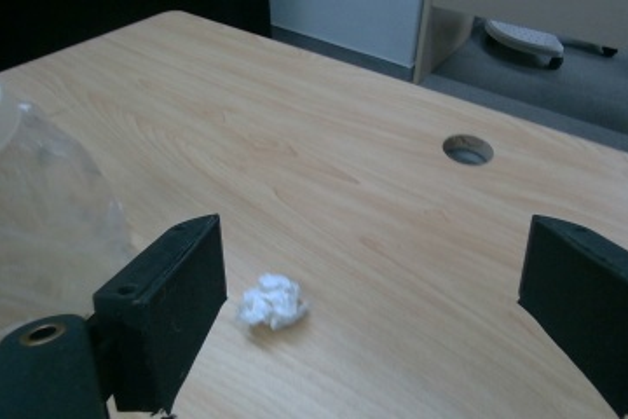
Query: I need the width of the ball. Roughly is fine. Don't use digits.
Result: four centimetres
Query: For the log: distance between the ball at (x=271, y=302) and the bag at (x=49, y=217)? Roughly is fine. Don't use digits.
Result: thirteen centimetres
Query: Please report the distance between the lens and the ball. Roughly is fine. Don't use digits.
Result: twenty-three centimetres
